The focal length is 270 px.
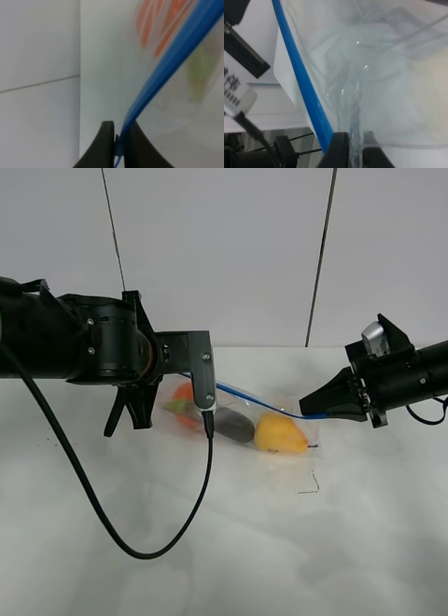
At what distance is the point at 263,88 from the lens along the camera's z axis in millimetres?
1224

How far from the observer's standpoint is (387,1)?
350 mm

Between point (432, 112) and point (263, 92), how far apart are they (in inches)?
40.76

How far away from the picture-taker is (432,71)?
29.5 centimetres

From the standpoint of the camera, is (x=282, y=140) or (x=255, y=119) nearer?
(x=282, y=140)

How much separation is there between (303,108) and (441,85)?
40.3 centimetres

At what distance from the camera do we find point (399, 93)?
0.322m

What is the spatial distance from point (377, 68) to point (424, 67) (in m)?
0.063

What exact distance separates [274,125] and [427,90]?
3.708 ft

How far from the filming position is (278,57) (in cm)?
82.1

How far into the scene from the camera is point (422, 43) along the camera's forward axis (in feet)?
1.021

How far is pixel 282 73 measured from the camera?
783 mm

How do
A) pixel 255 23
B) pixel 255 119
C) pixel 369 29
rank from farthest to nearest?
pixel 255 119 → pixel 255 23 → pixel 369 29

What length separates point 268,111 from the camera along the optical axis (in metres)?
1.295

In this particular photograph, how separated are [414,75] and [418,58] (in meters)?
0.021

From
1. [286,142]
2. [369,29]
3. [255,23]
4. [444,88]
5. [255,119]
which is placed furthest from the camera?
[255,119]

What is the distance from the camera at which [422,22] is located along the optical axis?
0.313 m

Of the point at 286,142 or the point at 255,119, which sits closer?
the point at 286,142

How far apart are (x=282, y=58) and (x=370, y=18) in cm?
45.4

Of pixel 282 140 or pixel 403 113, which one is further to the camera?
pixel 282 140

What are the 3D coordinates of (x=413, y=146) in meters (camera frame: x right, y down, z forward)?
(0.088, 0.070, 0.307)

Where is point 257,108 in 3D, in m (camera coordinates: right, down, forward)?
(-0.361, 0.113, 1.278)

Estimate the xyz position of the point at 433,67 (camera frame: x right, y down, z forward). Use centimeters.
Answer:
(10.7, -1.8, 29.5)
